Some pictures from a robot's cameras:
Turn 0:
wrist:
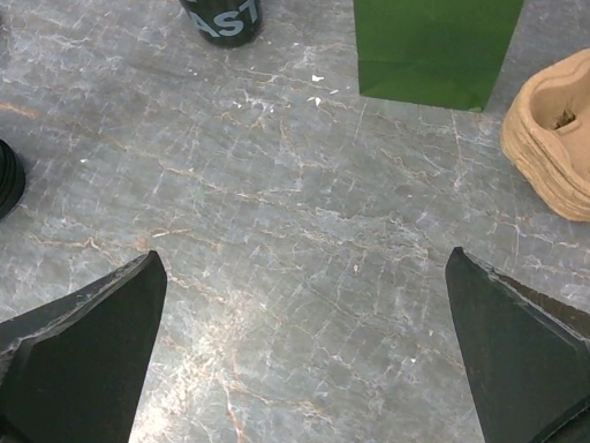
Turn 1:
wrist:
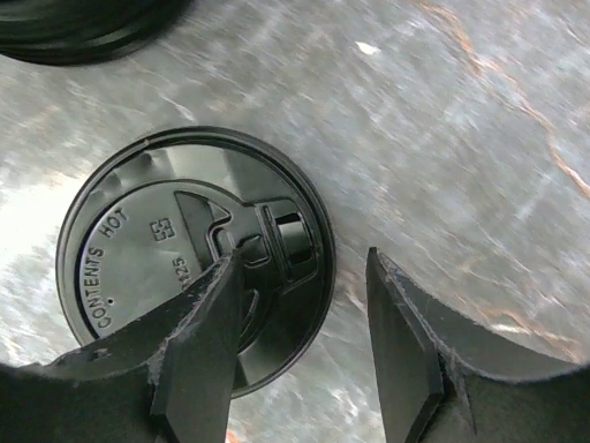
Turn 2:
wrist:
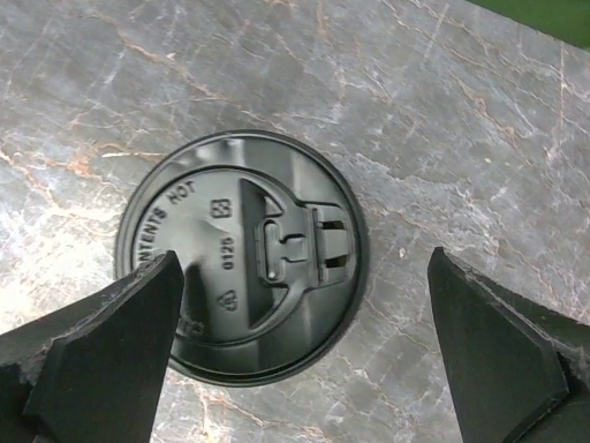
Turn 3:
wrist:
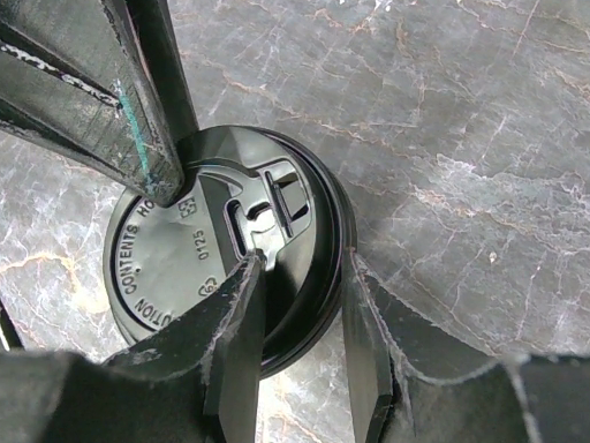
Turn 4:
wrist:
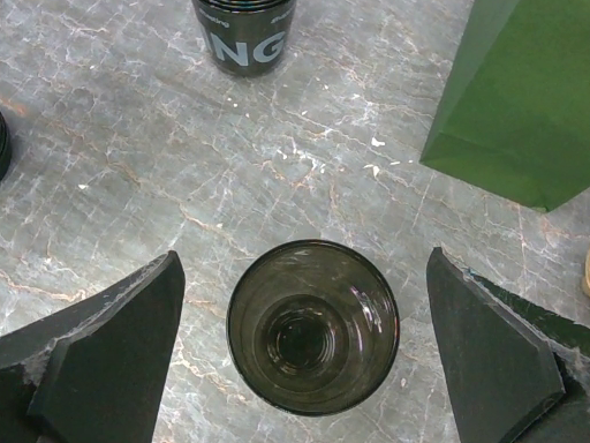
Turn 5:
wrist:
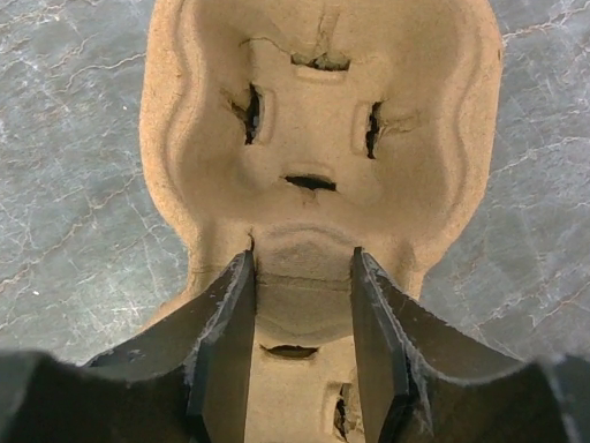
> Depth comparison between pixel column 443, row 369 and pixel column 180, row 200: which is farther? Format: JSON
{"value": "pixel column 180, row 200"}
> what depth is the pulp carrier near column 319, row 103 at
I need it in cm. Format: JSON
{"value_cm": 18.7}
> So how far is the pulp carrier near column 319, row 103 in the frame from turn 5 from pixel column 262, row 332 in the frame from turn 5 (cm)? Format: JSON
{"value_cm": 8.7}
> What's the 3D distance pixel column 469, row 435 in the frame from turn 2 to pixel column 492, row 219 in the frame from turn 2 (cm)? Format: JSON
{"value_cm": 19.1}
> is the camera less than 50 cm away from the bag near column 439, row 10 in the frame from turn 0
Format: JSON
{"value": true}
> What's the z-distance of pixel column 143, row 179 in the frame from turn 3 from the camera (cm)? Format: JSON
{"value_cm": 16.7}
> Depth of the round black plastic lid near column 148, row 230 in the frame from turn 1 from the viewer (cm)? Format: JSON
{"value_cm": 15.5}
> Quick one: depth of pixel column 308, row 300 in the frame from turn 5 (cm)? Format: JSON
{"value_cm": 15.5}
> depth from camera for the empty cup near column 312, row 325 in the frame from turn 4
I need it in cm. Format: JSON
{"value_cm": 34.3}
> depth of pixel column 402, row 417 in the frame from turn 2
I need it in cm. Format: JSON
{"value_cm": 27.1}
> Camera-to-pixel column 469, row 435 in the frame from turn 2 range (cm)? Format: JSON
{"value_cm": 11.4}
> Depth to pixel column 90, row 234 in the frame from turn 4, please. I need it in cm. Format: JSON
{"value_cm": 35.9}
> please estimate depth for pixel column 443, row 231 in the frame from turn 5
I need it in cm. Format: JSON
{"value_cm": 15.0}
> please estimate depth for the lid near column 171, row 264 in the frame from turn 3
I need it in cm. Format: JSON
{"value_cm": 17.4}
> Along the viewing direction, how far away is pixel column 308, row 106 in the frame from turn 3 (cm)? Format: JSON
{"value_cm": 29.4}
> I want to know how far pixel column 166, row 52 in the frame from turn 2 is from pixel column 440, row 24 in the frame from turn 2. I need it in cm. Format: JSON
{"value_cm": 16.0}
